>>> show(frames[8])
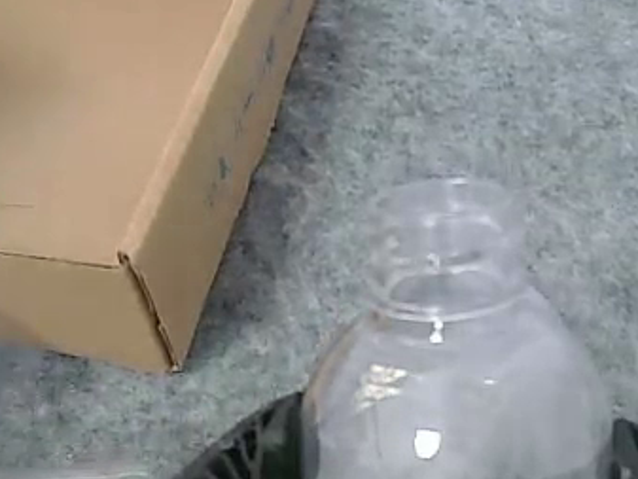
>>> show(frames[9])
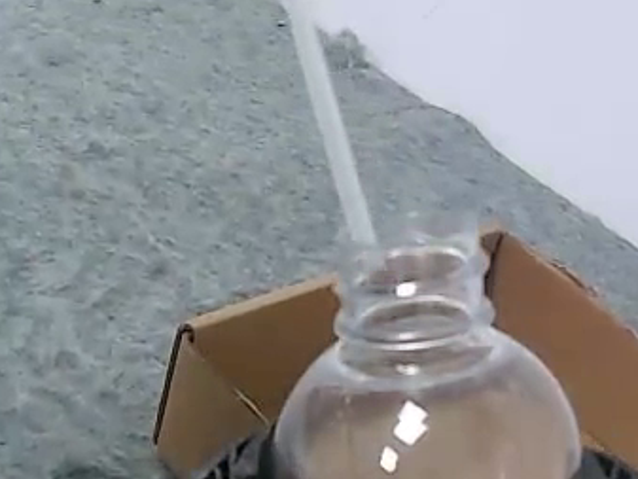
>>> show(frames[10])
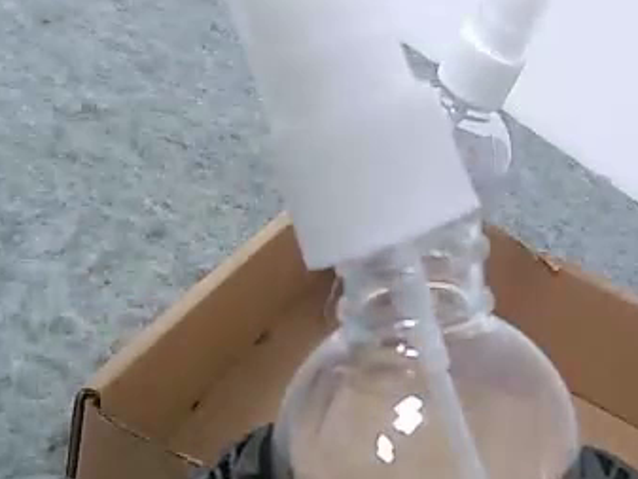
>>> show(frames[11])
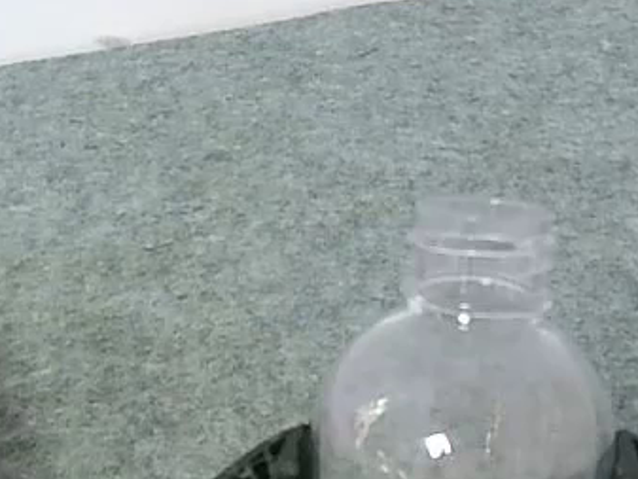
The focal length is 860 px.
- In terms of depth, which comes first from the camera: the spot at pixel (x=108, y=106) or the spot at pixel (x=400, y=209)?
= spot at pixel (x=400, y=209)
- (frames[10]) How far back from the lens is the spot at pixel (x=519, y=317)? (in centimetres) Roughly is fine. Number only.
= 34
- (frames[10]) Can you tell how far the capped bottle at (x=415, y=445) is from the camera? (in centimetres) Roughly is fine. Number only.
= 11
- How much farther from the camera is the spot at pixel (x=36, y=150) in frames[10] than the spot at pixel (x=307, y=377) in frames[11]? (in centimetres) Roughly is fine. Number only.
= 10
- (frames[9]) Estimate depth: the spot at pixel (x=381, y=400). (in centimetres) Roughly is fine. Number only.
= 11
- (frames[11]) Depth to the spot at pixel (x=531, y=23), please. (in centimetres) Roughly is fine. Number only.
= 35
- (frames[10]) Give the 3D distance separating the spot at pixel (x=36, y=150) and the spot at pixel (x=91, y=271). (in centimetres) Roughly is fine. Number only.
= 7
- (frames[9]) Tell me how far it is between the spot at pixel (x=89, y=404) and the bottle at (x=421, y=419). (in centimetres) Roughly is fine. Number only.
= 20
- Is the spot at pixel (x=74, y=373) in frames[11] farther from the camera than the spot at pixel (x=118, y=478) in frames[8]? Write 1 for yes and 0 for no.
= 1
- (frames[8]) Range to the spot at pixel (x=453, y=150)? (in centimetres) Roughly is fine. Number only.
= 27
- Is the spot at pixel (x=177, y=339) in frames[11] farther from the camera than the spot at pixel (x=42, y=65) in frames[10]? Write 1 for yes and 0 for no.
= 0
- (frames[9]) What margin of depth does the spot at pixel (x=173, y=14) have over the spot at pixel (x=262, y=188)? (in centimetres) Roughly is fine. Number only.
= 12
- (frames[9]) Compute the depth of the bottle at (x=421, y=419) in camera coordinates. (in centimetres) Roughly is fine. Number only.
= 11
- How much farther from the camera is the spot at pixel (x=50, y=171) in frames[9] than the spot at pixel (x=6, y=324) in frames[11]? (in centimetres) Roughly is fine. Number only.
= 8
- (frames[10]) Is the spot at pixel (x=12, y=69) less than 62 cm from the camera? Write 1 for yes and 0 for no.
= 1
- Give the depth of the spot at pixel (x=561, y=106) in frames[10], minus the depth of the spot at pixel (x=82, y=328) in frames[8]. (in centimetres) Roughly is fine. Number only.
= 28
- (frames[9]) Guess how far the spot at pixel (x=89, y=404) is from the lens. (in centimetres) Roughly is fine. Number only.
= 29
